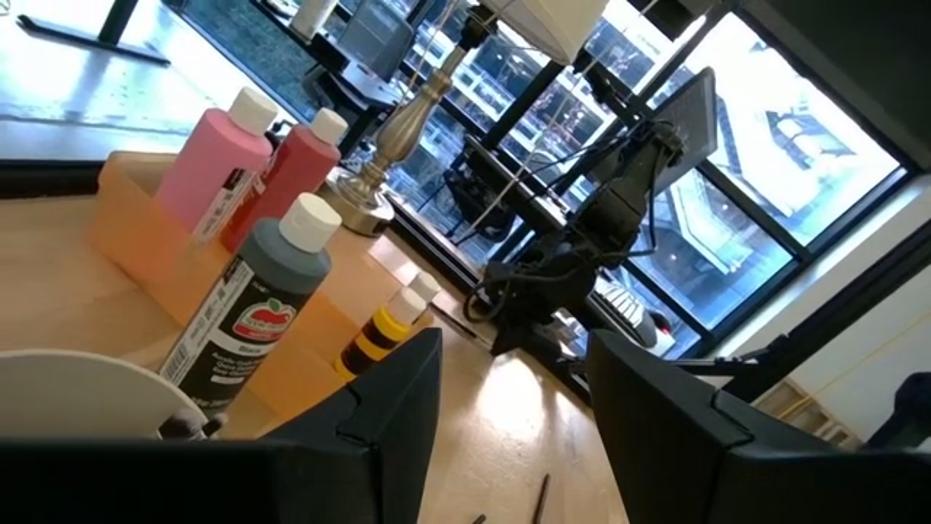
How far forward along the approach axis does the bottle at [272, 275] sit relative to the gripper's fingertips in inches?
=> About 5.6 inches.
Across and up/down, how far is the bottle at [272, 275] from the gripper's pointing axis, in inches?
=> 4.6 inches left, then 1.4 inches down.
